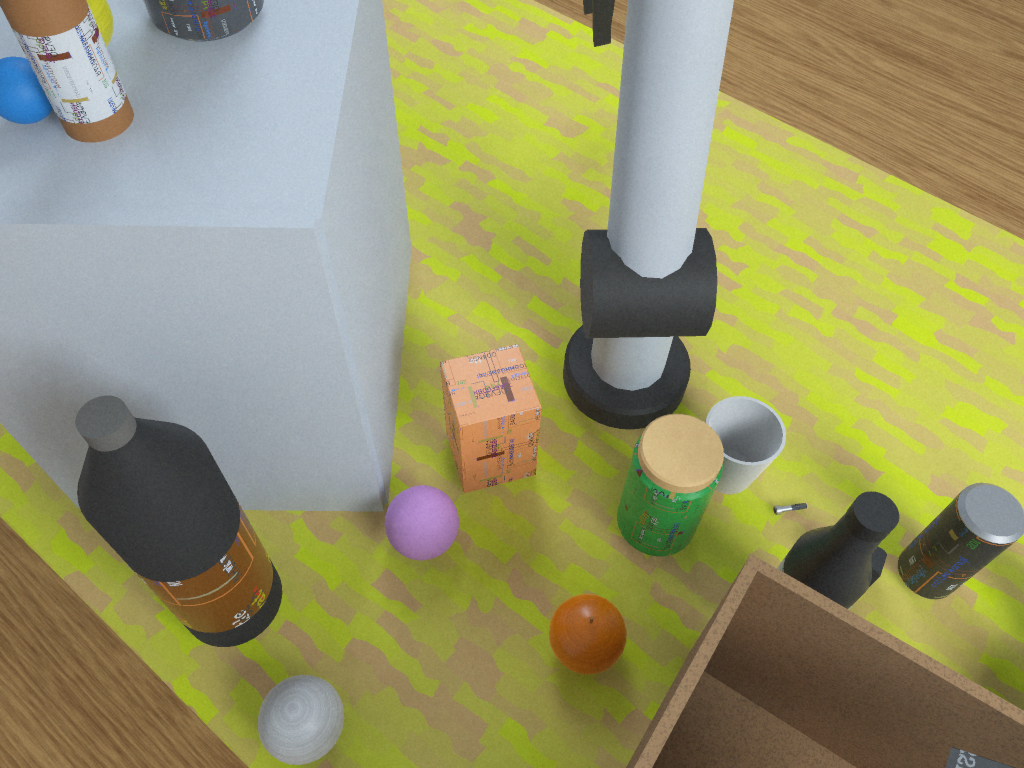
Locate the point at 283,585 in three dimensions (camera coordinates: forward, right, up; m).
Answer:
(0.787, -0.206, -0.182)

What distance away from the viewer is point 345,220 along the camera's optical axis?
59.1 cm

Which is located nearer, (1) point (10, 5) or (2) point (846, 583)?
(1) point (10, 5)

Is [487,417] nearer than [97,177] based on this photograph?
No

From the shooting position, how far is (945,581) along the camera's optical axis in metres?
0.75

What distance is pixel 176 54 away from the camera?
0.60 metres

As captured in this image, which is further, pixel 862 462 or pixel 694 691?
pixel 862 462

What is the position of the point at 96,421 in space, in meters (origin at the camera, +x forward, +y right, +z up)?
(0.518, -0.247, -0.022)

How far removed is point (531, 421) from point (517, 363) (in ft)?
0.17

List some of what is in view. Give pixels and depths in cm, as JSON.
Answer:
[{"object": "ball", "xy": [421, 522], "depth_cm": 75.4}, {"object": "bottle", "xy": [175, 522], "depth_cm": 56.7}]

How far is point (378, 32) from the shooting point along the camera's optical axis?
0.73m

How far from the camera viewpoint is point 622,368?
0.84 m

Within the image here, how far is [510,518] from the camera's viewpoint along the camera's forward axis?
32.54 inches

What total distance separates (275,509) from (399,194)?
0.34 metres

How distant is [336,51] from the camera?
601 millimetres

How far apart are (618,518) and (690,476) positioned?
13.7 centimetres

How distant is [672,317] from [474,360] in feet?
0.58

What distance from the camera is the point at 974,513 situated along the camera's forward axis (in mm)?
689
